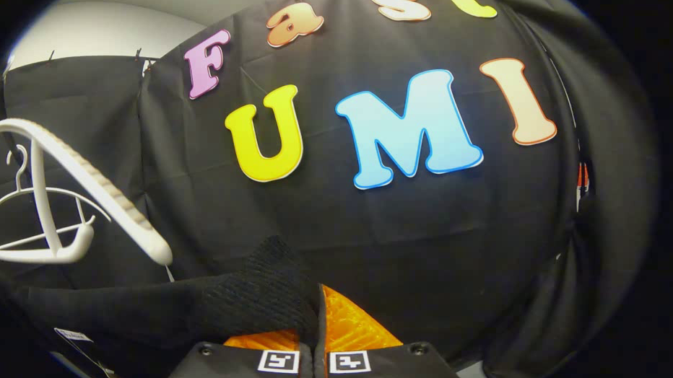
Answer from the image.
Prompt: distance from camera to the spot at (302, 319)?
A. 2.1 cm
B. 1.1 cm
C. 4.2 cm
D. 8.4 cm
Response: D.

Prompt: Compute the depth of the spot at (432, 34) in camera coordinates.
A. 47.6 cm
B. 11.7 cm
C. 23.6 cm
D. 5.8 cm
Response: A.

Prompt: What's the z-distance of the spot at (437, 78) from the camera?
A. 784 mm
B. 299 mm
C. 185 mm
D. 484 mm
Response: D.

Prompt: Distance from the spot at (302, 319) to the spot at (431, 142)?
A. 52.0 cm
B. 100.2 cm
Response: A.

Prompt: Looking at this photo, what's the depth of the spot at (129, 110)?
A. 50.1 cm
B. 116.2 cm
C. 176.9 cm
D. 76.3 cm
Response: D.

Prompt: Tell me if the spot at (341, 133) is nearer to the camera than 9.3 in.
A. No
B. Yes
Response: A.

